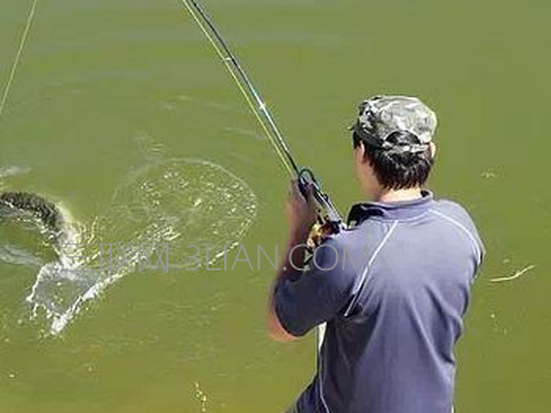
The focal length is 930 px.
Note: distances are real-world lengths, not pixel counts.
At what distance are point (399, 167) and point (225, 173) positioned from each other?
4249 mm

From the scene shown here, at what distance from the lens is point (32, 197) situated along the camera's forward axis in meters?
6.92

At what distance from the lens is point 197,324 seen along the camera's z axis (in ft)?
20.0

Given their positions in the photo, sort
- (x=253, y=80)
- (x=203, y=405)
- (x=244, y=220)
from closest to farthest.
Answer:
(x=203, y=405) → (x=244, y=220) → (x=253, y=80)

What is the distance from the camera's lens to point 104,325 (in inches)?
240

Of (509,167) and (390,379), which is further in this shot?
(509,167)

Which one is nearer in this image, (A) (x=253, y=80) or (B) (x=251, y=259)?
(B) (x=251, y=259)

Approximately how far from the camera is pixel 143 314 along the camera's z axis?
6.17 m

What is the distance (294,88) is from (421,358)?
5066 millimetres

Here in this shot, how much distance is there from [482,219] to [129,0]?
4214 millimetres

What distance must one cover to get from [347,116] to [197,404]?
9.74 ft

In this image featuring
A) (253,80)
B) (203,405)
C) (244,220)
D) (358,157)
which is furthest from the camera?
(253,80)

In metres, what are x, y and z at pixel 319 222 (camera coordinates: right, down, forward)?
(0.16, 0.06, 3.40)

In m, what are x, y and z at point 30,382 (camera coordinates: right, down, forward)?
(-1.54, 1.10, 5.79)

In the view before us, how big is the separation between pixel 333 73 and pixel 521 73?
63.4 inches

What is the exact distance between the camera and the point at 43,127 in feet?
25.3

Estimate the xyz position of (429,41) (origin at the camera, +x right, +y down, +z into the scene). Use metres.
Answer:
(1.38, -1.48, 8.43)

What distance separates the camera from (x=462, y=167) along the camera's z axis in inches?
282

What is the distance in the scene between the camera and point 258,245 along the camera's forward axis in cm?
660

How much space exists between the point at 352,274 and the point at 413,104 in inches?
23.7

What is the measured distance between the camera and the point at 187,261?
6.52 m

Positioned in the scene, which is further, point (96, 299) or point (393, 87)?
point (393, 87)

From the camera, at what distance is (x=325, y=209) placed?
3.67m
